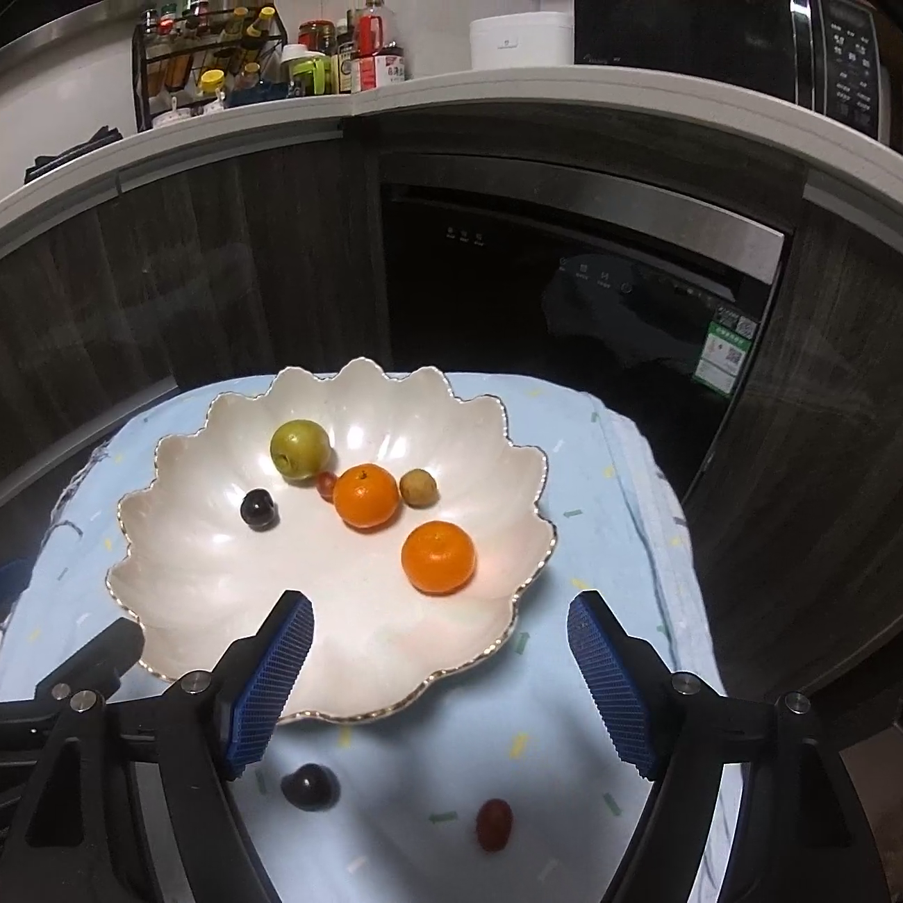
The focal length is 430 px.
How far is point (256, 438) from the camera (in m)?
0.330
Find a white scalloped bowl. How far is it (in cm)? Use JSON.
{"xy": [200, 581], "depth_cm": 25.7}
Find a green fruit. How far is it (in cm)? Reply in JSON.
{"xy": [301, 443], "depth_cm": 30.6}
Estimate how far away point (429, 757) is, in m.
0.194
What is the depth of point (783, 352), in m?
0.274
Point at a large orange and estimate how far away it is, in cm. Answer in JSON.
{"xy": [440, 553], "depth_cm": 24.5}
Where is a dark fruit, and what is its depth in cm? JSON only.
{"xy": [494, 819], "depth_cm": 15.8}
